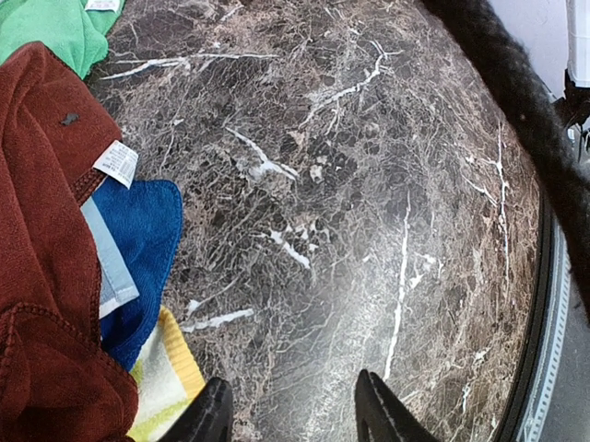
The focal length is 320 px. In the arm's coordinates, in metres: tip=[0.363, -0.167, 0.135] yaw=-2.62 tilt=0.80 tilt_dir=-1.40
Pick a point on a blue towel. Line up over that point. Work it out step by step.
Blue towel: at (139, 239)
Where the gripper would land: (235, 354)
Error right in the image: about -0.068 m
Error up in the image: about 0.072 m
Image right, in the arm's axes = (cos(yaw), sin(yaw)) = (cos(-2.62), sin(-2.62)) = (-0.867, -0.498)
Image up, in the arm's axes = (-sin(yaw), cos(yaw)) = (0.498, -0.867)
Move = error right * image right + error up * image up = -0.068 * (-0.867, -0.498) + 0.072 * (0.498, -0.867) = (0.095, -0.029) m
Goal = tip + move = (0.363, -0.167) + (0.095, -0.029) = (0.458, -0.196) m
Length of the move = sqrt(0.095^2 + (-0.029)^2) = 0.099 m
Already lined up (within 0.02 m)? 0.099 >= 0.02, so no
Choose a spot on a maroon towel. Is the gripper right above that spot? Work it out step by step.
Maroon towel: at (46, 231)
Where the gripper would land: (235, 354)
Error right in the image: about -0.112 m
Error up in the image: about 0.060 m
Image right, in the arm's axes = (cos(yaw), sin(yaw)) = (cos(-2.62), sin(-2.62)) = (-0.867, -0.498)
Image up, in the arm's axes = (-sin(yaw), cos(yaw)) = (0.498, -0.867)
Move = error right * image right + error up * image up = -0.112 * (-0.867, -0.498) + 0.060 * (0.498, -0.867) = (0.127, 0.004) m
Goal = tip + move = (0.363, -0.167) + (0.127, 0.004) = (0.490, -0.163) m
Length of the move = sqrt(0.127^2 + 0.004^2) = 0.127 m
Lined up (within 0.02 m)? 0.127 >= 0.02, so no
